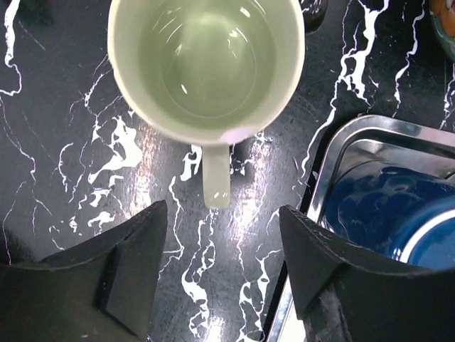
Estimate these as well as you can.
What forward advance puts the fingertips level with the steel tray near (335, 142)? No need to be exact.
Roughly 8 cm
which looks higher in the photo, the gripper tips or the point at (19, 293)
The gripper tips
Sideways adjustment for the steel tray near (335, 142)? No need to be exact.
Right by 8 cm
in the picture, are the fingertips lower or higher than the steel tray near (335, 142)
Lower
